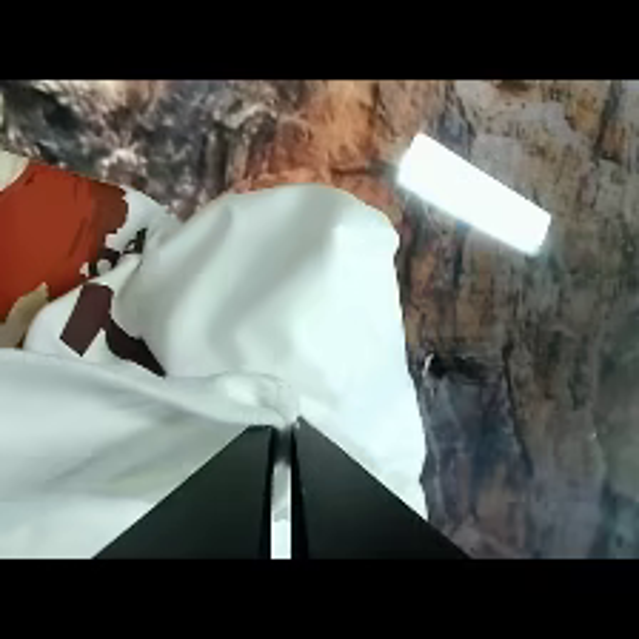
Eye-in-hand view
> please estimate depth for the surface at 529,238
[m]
Depth: 0.39 m.
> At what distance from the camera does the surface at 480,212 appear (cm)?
Looks like 36 cm.
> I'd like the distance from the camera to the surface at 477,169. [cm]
Somewhere near 35 cm.
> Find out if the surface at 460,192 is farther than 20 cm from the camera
Yes
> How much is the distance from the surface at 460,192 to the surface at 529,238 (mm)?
Roughly 68 mm.
